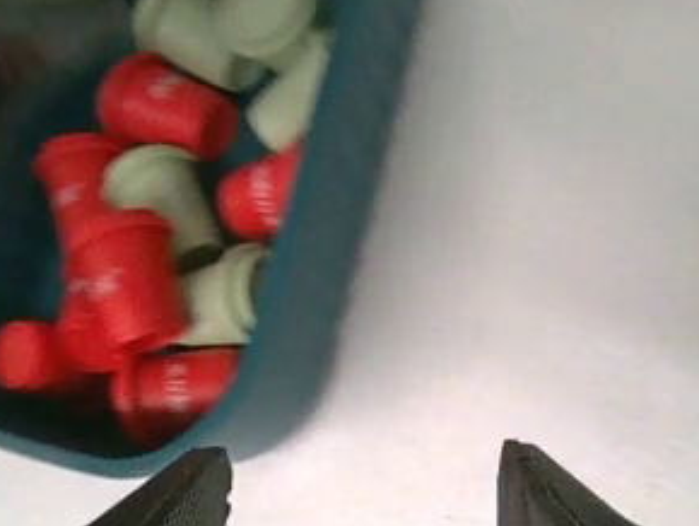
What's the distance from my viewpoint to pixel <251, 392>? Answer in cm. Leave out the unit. 27.1
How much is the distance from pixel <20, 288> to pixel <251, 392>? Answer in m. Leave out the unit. 0.159
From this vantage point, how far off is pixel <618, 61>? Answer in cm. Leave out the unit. 31.5
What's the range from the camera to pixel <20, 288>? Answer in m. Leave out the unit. 0.387
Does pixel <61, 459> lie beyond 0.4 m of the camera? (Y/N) N.
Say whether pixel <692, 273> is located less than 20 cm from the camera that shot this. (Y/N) N.
